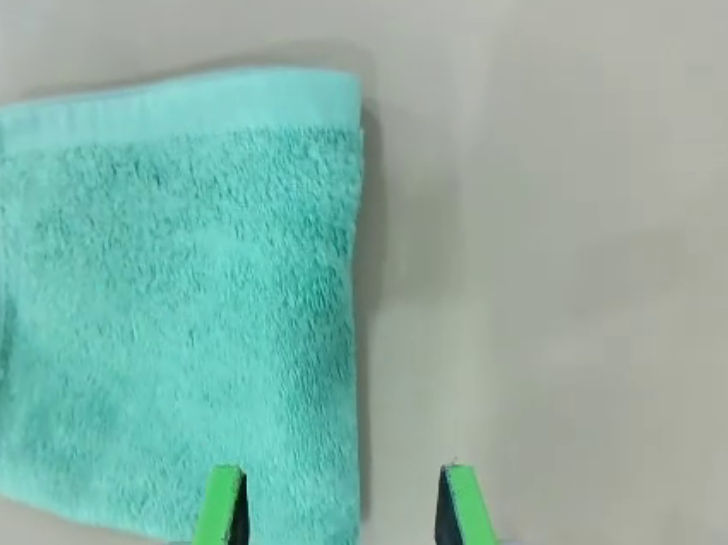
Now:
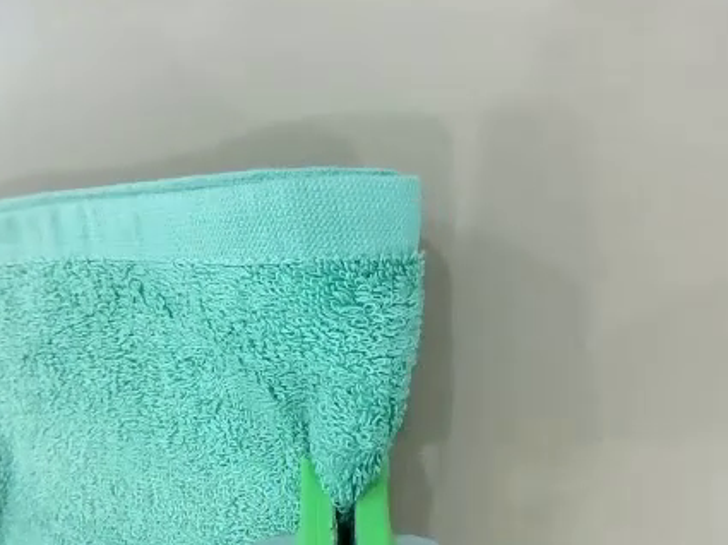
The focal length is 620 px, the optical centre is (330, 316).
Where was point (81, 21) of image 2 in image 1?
out of view
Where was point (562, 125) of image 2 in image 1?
out of view
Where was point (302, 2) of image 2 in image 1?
out of view
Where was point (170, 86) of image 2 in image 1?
out of view
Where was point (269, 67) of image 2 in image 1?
out of view
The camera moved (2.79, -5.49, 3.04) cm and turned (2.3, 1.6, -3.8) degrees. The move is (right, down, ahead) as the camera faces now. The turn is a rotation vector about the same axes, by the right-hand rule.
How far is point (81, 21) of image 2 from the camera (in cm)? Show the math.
Same point in image 1: out of view, so can't triangulate
Depth ≈ 18.5 cm
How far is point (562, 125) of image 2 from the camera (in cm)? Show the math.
Same point in image 1: out of view, so can't triangulate
Depth ≈ 15.6 cm
